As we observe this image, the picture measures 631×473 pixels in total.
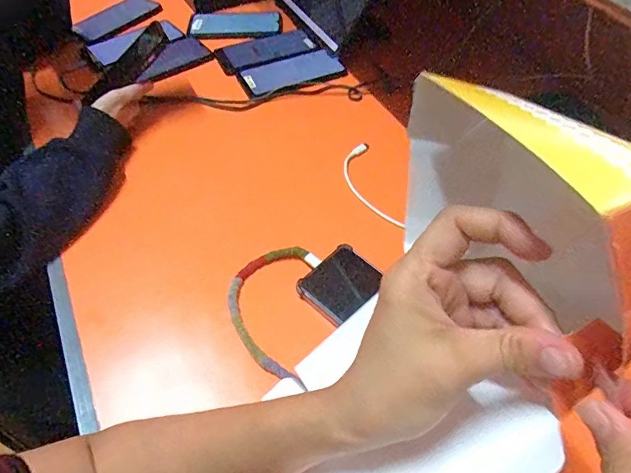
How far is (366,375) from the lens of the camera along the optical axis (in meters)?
0.197

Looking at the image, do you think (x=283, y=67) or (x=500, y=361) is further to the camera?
(x=283, y=67)

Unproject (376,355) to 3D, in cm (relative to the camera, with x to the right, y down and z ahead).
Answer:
(2.7, 5.3, 19.7)

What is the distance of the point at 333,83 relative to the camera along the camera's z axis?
0.678m

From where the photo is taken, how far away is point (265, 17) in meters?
0.828

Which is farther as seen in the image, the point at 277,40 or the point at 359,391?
the point at 277,40

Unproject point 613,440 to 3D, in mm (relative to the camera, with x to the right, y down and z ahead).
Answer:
(104, 71, 155)

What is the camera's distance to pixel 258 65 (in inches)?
29.06

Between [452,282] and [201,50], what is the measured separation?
2.322ft

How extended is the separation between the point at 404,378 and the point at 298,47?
0.685m

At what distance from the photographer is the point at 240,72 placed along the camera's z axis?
72.8 centimetres

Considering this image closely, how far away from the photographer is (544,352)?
0.172 m

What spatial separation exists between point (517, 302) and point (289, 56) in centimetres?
65.4

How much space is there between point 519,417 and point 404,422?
0.056 meters

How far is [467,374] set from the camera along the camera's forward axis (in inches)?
7.19

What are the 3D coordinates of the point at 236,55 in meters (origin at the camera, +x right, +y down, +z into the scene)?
(-0.129, -0.296, 0.727)

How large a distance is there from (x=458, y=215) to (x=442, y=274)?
0.027m

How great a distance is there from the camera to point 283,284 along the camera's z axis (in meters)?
0.479

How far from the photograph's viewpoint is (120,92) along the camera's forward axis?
559 millimetres

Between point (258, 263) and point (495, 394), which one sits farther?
point (258, 263)

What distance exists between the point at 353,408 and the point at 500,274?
89 mm

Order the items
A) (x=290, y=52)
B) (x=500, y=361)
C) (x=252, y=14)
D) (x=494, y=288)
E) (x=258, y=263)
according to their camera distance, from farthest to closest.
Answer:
1. (x=252, y=14)
2. (x=290, y=52)
3. (x=258, y=263)
4. (x=494, y=288)
5. (x=500, y=361)

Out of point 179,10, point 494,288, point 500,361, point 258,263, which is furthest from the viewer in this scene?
point 179,10
